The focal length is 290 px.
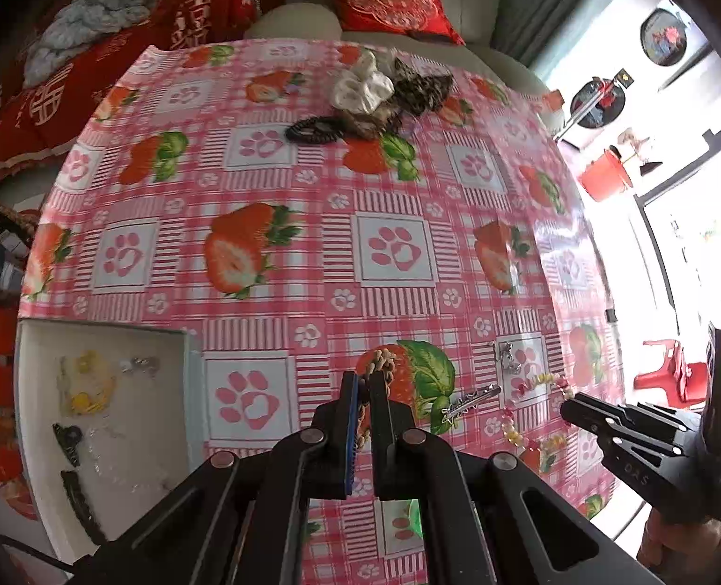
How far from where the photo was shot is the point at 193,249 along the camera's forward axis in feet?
0.69

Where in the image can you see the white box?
(104, 329)

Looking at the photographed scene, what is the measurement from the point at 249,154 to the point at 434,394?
283mm

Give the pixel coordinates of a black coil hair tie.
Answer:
(315, 128)

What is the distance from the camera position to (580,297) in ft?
0.97

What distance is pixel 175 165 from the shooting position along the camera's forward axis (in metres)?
0.23

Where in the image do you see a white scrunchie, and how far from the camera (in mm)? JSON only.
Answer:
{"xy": [362, 89], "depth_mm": 270}

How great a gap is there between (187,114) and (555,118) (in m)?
0.94

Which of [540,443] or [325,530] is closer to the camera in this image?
[325,530]

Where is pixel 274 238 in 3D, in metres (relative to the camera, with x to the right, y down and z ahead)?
(-0.071, -0.045, 0.229)

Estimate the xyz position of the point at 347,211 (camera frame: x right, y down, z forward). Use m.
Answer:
(-0.012, -0.073, 0.252)

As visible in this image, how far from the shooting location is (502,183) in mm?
315

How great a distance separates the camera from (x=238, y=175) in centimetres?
24.1

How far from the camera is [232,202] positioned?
231 mm

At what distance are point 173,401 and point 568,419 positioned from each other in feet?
0.98

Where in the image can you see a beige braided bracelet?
(384,358)

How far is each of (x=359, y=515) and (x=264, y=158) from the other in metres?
0.33

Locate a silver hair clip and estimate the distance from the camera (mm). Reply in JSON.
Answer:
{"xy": [469, 402], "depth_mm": 217}

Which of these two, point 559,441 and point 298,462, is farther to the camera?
point 559,441

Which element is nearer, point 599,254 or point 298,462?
point 298,462

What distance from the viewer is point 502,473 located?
2.27 inches

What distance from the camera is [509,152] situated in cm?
34.6
